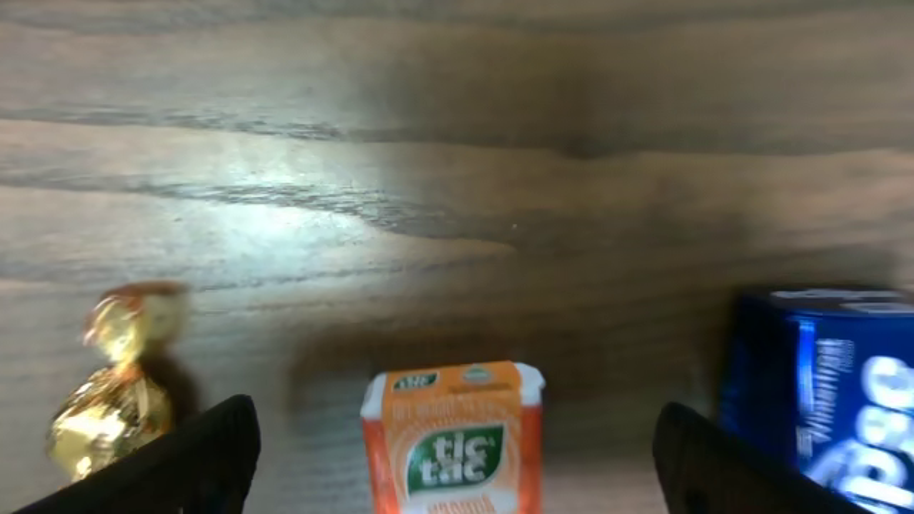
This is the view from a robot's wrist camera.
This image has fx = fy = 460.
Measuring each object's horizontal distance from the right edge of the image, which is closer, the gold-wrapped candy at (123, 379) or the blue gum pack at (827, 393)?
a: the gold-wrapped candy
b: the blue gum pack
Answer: b
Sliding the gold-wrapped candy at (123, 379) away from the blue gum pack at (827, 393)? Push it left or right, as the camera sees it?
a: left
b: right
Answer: a
